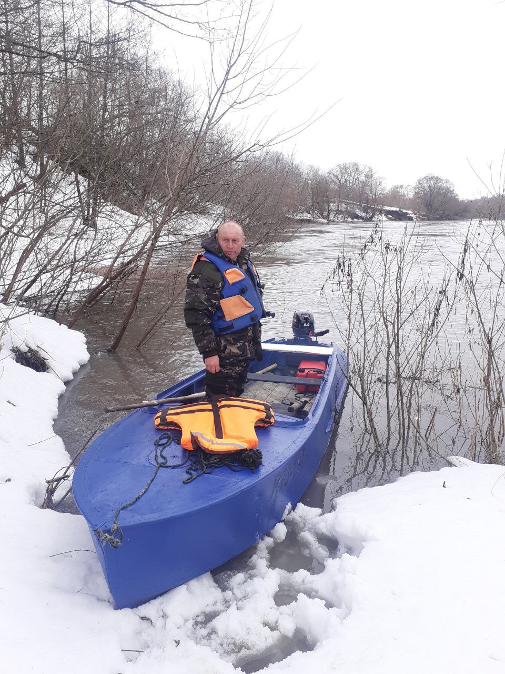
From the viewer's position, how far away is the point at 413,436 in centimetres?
511

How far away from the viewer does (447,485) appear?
369 cm

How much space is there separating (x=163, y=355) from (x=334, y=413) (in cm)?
357

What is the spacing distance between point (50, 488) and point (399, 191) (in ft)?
179

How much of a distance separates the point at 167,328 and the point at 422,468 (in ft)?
19.4

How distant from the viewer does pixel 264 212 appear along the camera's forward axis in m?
10.5

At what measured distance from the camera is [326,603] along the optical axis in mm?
2693

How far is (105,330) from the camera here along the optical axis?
29.5 feet

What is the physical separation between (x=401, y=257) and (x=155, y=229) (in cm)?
331

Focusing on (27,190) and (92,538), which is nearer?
(92,538)

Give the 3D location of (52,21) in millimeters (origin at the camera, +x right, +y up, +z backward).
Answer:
(-3417, 5399, -7891)

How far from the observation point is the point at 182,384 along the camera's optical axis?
438cm

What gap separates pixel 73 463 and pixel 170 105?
6.20 m

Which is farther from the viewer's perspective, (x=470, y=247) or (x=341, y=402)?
(x=341, y=402)

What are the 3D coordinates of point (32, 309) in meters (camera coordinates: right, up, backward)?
(-2.68, 0.33, -5.62)

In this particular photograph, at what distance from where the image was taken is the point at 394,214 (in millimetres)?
55188

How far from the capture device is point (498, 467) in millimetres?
3939

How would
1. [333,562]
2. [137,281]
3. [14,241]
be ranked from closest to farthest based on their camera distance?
[333,562] < [14,241] < [137,281]

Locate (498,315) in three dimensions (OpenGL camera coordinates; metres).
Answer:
(5.01, 0.45, -9.40)

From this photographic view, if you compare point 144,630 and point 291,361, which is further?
point 291,361

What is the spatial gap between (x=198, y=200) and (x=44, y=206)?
3.70 metres

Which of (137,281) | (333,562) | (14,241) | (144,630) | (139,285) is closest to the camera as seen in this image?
(144,630)

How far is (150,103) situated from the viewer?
9.03 m
